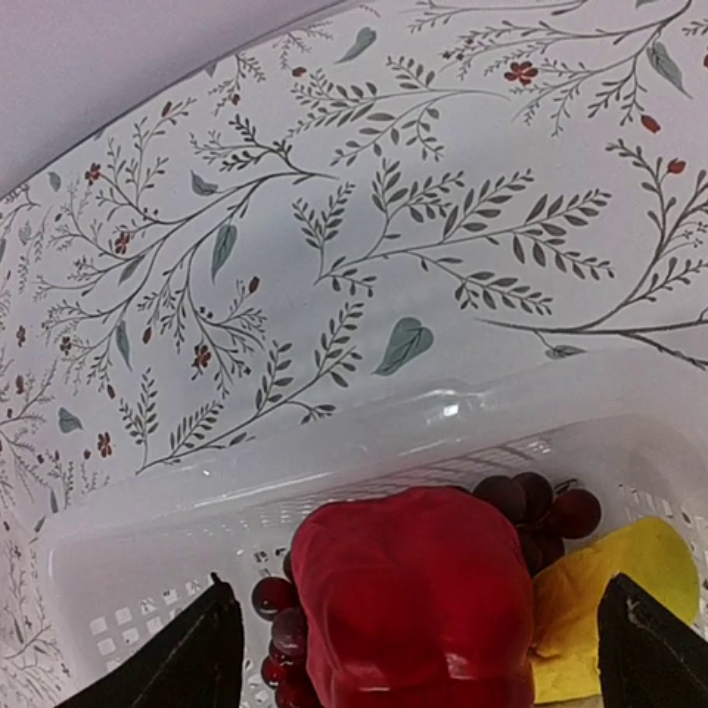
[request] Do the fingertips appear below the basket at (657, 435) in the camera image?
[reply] yes
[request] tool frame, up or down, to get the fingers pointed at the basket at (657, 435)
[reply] down
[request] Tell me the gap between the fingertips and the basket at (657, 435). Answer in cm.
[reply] 14.1
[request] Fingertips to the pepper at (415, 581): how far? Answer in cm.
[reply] 0.7
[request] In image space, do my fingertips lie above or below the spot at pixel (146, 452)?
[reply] below
